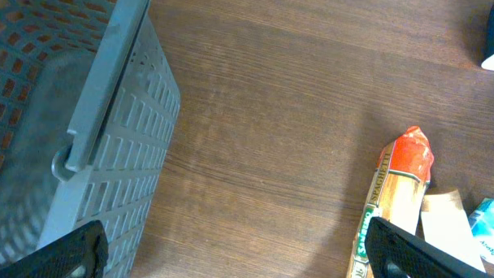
Operator: From the wrist camera, does the grey basket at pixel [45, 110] show up left or right of the gripper? Return JSON.
Robot: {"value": "left"}
Operator: In the direction the gripper is pointing, how far off is the grey basket? Report lengths in centimeters. No need to be exact. Return JSON.
Robot: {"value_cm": 32}
